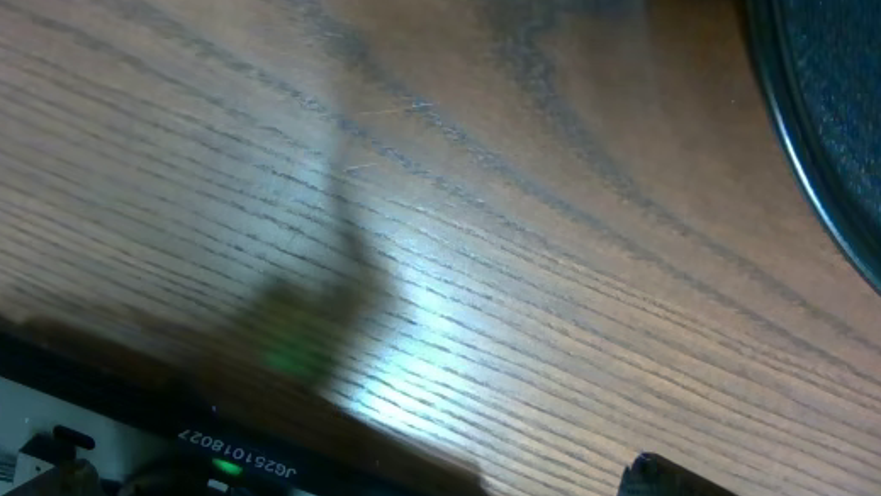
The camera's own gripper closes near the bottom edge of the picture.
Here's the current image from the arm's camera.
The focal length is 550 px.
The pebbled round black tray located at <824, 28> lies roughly 178 millimeters from the fingertips.
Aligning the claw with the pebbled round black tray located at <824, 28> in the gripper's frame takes 130 millimeters right and 71 millimeters up.
